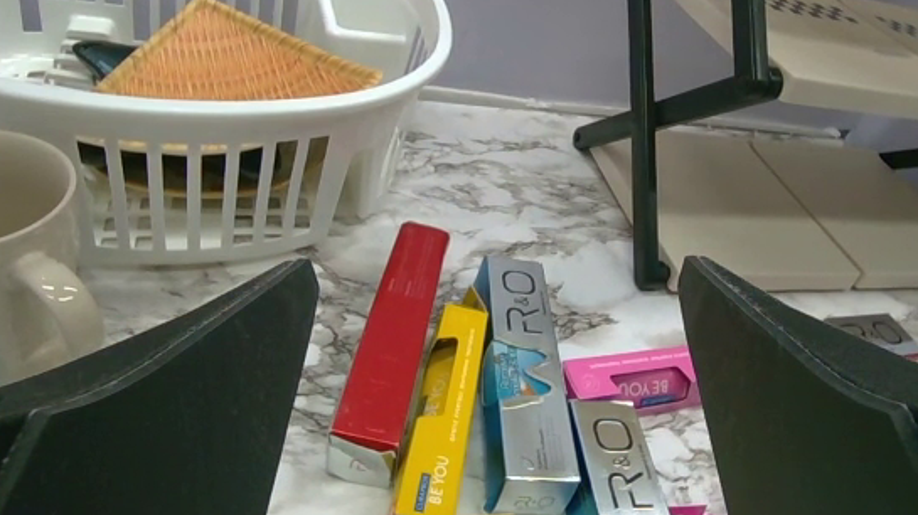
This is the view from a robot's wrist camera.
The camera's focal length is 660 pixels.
required jaw opening for the red carton seen at (384, 374) ... 0.039 m
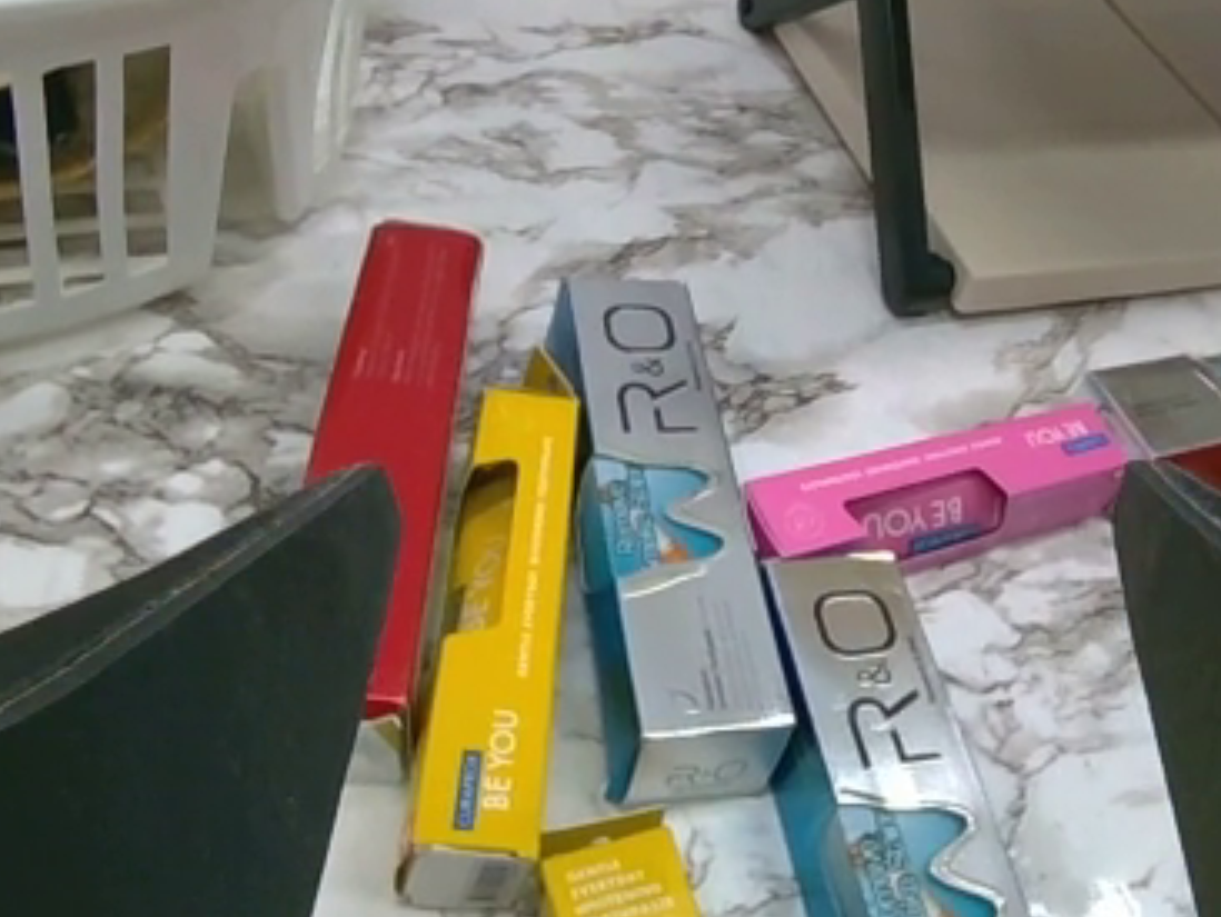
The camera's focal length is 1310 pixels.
required jaw opening for the pink carton seen at (952, 495) ... 0.047 m
